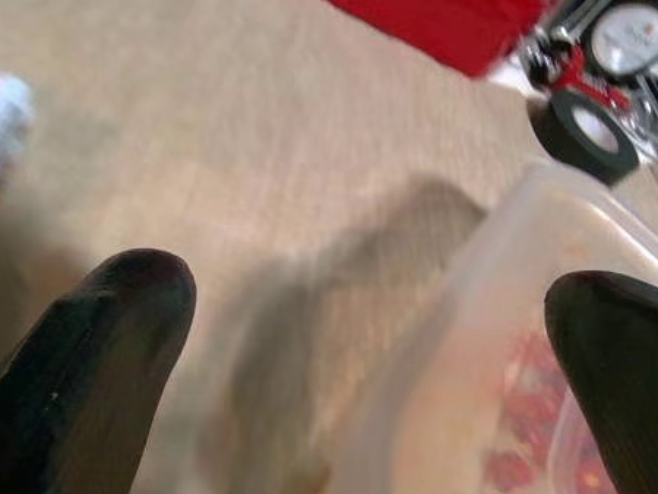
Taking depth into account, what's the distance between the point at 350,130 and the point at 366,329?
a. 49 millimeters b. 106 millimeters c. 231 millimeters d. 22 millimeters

b. 106 millimeters

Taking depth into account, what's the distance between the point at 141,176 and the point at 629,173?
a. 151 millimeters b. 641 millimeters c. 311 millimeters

c. 311 millimeters

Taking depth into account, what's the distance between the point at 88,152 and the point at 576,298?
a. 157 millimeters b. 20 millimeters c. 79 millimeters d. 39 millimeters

a. 157 millimeters

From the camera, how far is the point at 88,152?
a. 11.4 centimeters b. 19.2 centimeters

b. 19.2 centimeters

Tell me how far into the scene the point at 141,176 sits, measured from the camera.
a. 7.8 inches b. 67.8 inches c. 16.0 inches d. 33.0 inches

a. 7.8 inches

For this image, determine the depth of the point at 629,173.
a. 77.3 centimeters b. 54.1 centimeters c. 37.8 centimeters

c. 37.8 centimeters

